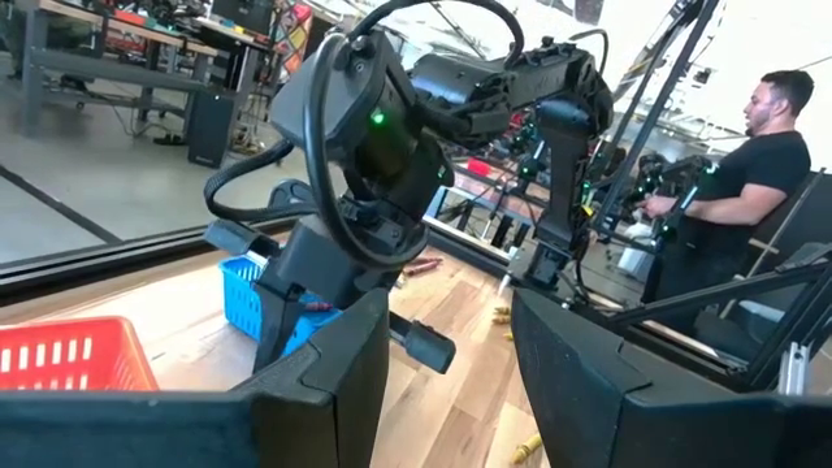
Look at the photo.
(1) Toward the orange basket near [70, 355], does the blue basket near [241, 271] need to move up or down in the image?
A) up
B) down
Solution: B)
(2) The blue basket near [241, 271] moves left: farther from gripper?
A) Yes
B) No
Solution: A)
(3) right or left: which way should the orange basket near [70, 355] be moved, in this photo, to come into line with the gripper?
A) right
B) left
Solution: A)
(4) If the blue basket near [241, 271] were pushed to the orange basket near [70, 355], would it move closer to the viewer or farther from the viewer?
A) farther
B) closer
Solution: B)
